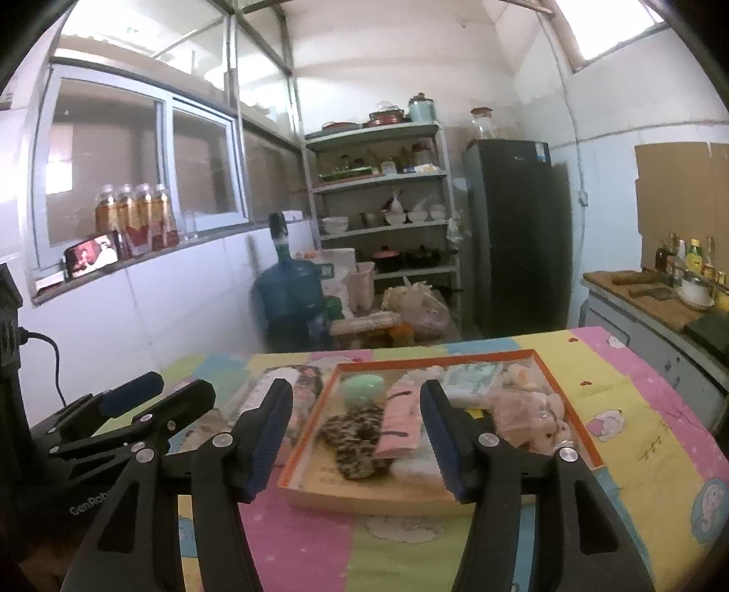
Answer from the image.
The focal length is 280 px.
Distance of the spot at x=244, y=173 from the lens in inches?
Depth: 45.3 inches.
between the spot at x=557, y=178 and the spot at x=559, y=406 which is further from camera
That would be the spot at x=557, y=178.
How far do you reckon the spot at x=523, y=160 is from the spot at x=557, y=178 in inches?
About 19.3 inches.
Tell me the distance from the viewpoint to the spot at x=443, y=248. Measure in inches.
It's 82.8 inches away.
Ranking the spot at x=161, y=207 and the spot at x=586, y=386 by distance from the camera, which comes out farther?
The spot at x=161, y=207 lies farther out.
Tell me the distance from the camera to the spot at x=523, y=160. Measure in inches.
I'd estimate 55.3 inches.
